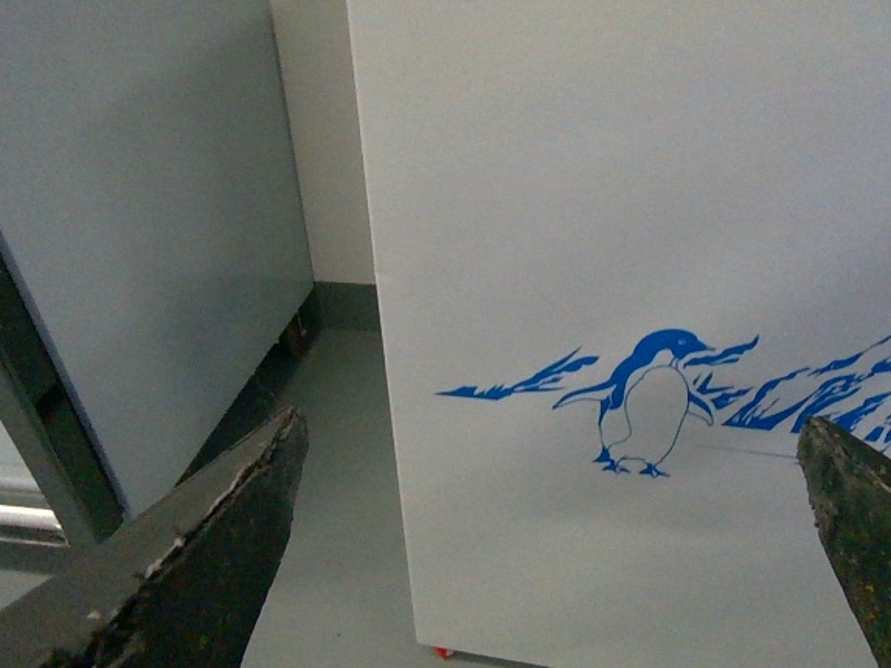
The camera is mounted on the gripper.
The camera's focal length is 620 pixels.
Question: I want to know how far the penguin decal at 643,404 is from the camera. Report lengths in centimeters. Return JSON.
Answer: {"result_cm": 41.2}

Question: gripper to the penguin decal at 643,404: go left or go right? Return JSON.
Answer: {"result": "right"}

